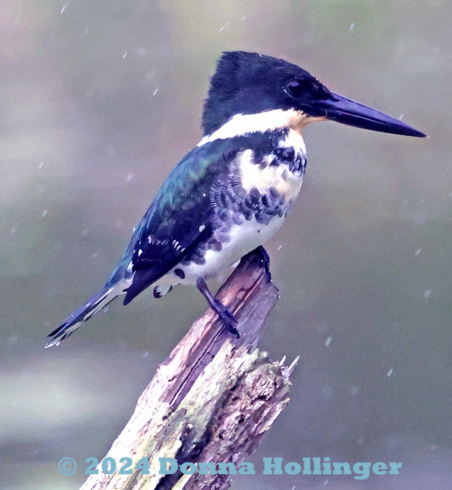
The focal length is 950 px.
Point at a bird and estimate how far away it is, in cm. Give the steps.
Position in the image: (231, 183)
Edges: (57, 345), (316, 80)
Apparent size = sqrt((316 - 57)^2 + (345 - 80)^2) = 371 px
Physical size ≈ 14.2 cm
Depth = focal length * physical size / apparent size = 950 * 14.2 / 371 = 36.4 cm
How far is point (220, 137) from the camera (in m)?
0.368
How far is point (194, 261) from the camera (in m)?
0.368
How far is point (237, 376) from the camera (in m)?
0.327
